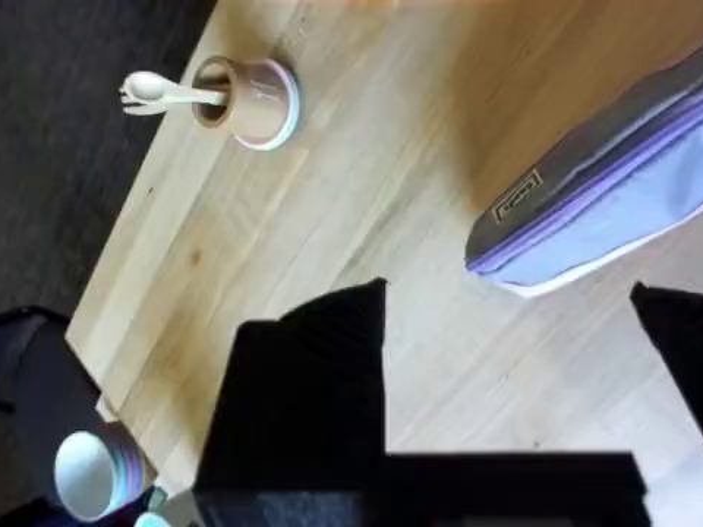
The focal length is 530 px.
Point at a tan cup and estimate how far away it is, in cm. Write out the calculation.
Location: (259, 114)
Endpoints: (242, 143), (249, 61)
Span in the image = sqrt((249 - 242)^2 + (143 - 61)^2) = 82 px
Actual span ≈ 6.9 cm
Distance from the camera = focal length * actual span / span in the image = 530 * 6.9 / 82 = 44.6 cm
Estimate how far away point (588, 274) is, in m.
0.373
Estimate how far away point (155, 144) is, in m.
0.574
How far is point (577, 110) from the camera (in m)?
0.367
